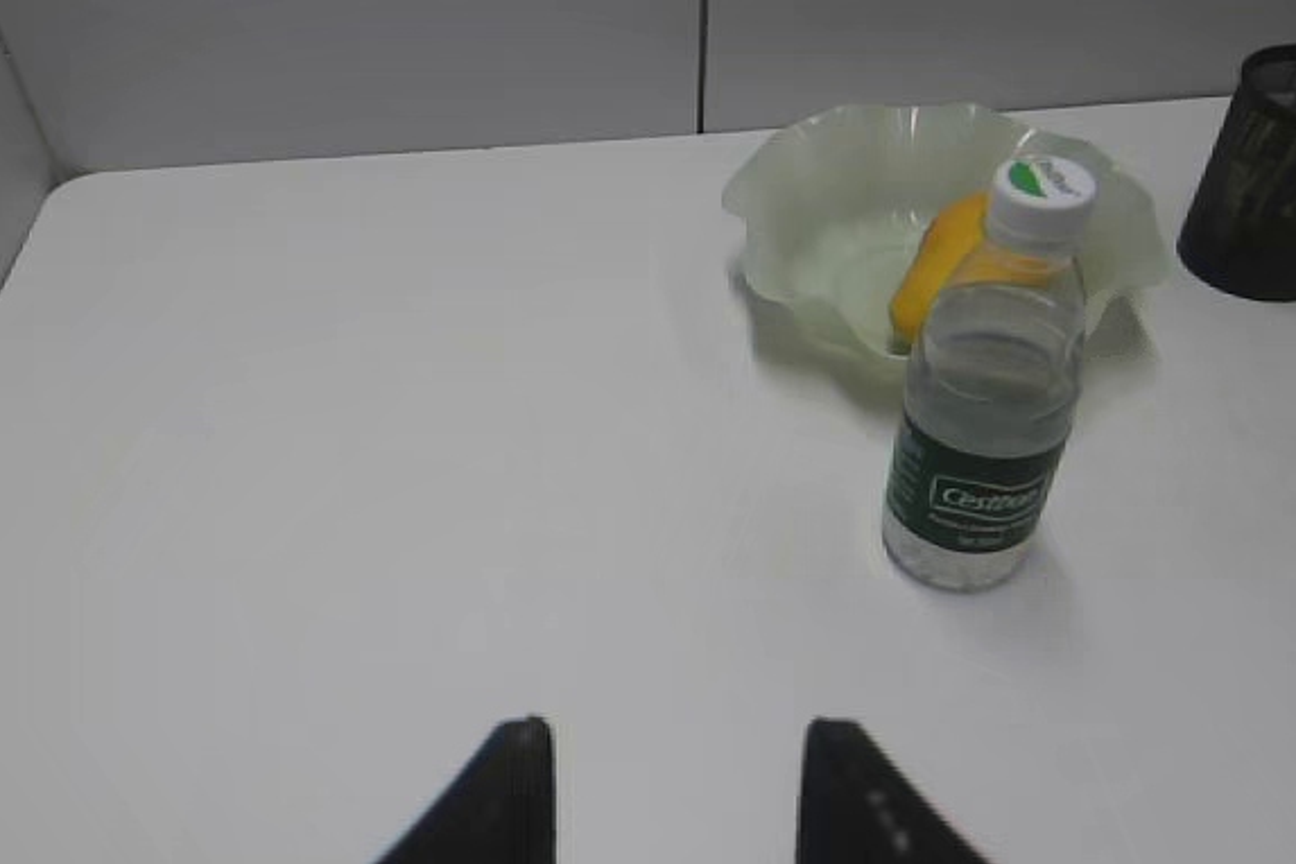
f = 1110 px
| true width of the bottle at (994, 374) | 5.6 cm. |
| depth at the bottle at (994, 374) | 37.4 cm. |
